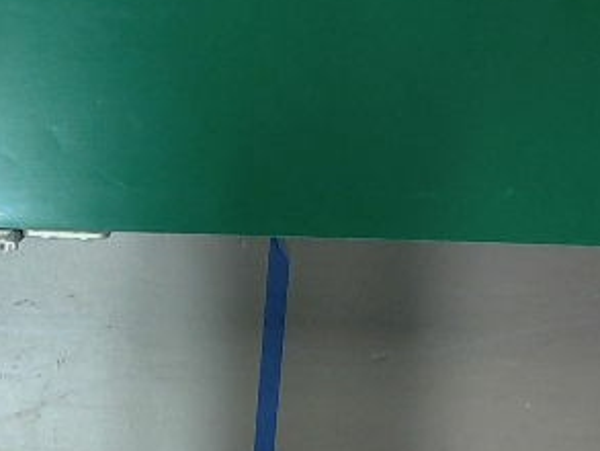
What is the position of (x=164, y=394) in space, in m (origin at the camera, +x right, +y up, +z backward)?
(-0.065, -0.081, -0.449)

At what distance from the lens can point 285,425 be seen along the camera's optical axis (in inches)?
18.03

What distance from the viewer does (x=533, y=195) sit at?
0.381 m

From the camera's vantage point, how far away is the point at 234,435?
0.456m

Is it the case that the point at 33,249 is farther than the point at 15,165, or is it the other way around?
the point at 33,249

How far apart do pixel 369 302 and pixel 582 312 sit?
0.101 meters

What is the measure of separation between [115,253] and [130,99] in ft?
0.330

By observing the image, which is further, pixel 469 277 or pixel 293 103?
pixel 469 277

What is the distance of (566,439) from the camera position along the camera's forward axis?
476mm

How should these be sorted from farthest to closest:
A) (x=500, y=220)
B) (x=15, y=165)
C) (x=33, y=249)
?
(x=33, y=249) → (x=500, y=220) → (x=15, y=165)

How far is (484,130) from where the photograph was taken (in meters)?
0.375

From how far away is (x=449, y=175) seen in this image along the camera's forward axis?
0.376 m

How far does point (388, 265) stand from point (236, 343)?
80mm

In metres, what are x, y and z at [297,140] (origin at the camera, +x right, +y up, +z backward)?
(-0.001, 0.032, -0.367)

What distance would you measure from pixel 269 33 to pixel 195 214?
7.3cm

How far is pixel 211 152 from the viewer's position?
0.363 metres

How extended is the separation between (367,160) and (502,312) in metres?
0.132

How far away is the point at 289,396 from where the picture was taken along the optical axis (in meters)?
0.456

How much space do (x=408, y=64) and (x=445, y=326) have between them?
0.144 m

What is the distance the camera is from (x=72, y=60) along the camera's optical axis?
1.158ft

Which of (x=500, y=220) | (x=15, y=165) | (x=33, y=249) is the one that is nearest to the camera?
(x=15, y=165)

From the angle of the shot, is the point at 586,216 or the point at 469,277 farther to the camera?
the point at 469,277

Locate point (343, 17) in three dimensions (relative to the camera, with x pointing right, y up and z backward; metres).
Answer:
(0.016, 0.078, -0.363)
